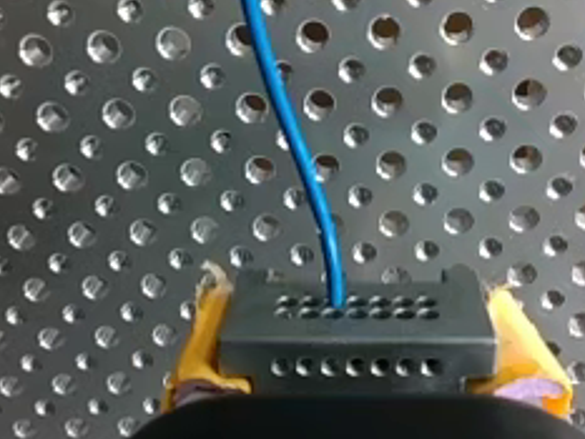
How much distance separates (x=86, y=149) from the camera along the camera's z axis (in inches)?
9.30

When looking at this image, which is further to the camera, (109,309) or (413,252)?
(109,309)

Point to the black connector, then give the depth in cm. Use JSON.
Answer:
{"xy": [357, 324], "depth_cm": 11.3}

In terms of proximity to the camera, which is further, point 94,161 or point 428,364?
point 94,161

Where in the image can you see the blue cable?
(292, 119)

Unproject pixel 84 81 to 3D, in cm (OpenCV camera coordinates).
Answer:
(-6.1, -4.1, 22.8)

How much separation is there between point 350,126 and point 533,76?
0.054 m

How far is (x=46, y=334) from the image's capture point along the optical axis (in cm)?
27.2

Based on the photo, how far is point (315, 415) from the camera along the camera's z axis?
0.077 m

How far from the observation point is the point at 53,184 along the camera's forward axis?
242mm

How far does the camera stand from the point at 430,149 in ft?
0.730

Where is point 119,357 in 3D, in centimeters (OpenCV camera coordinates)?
(-6.1, 4.9, 27.1)

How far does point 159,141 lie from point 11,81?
0.046 m

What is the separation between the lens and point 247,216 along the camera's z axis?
0.787 feet

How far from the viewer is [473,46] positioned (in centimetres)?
20.7

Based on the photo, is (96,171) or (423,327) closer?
(423,327)

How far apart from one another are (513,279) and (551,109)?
0.059 meters

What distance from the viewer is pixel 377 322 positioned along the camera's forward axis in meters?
0.114
